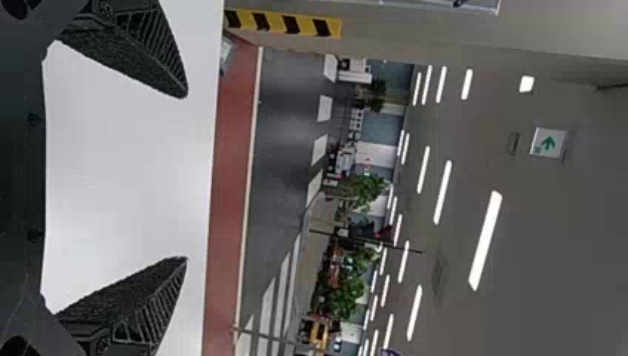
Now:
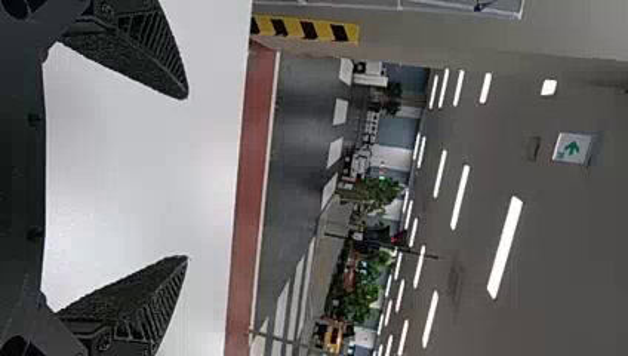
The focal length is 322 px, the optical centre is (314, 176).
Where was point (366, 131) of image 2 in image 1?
[351, 128]
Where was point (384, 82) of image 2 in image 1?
[368, 79]
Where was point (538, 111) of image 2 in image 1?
[517, 107]
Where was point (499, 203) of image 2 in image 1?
[482, 198]
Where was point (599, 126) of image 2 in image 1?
[574, 122]
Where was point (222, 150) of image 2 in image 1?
[196, 142]
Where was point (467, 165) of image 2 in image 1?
[449, 161]
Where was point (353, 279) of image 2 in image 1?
[338, 275]
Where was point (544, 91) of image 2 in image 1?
[522, 87]
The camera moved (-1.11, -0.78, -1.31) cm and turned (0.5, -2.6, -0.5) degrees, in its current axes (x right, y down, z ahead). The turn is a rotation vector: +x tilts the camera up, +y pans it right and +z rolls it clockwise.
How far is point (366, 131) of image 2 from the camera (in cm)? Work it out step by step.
In image 1: (351, 128)
Lens distortion: small
Corrected for the turn = (351, 128) rotated by (-0.5, 2.6, 0.5) degrees = (366, 131)
Shift in x = 366 − 366 = 0 px, too small to triangulate
Depth by eye ≈ 1351.3 cm
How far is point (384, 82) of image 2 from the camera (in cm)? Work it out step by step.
In image 1: (368, 79)
Lens distortion: small
Corrected for the turn = (368, 79) rotated by (-0.5, 2.6, 0.5) degrees = (384, 82)
Shift in x = 384 − 384 = 0 px, too small to triangulate
Depth by eye ≈ 852.7 cm
